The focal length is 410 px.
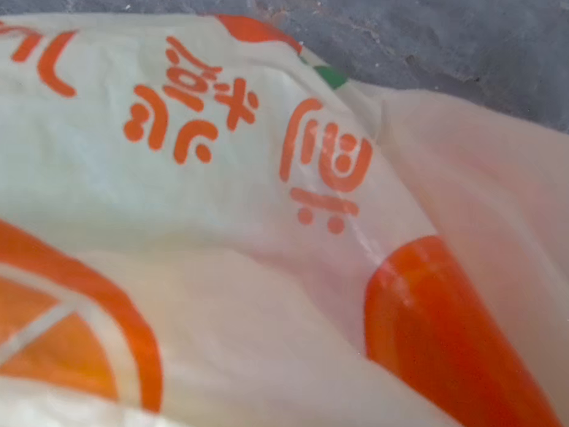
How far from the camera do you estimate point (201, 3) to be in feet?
0.643

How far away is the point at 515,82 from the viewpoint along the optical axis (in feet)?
0.722

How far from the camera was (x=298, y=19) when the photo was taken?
0.669ft

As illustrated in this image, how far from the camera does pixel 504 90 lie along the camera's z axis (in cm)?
21.8

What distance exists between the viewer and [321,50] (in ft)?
0.668

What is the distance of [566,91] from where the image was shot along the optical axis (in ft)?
0.735
